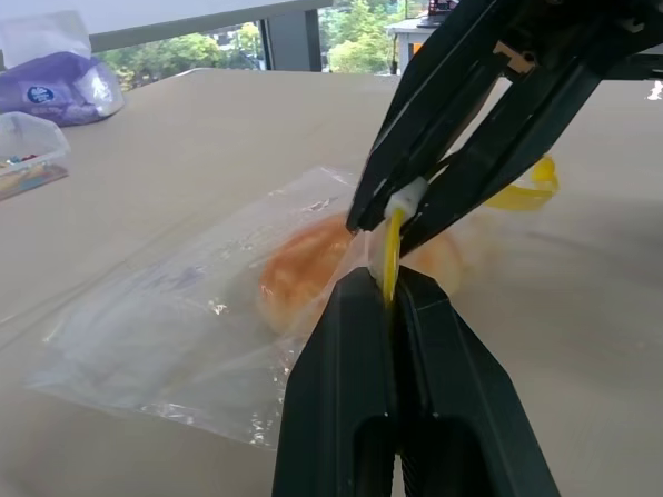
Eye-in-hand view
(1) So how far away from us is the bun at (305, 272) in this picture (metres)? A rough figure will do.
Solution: 0.18
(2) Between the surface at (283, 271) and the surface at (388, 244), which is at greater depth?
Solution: surface at (283, 271)
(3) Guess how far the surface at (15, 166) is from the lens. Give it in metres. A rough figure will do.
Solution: 0.37
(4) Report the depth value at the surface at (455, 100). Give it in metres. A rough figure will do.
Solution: 0.10
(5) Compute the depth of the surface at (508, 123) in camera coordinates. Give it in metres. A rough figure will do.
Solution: 0.10
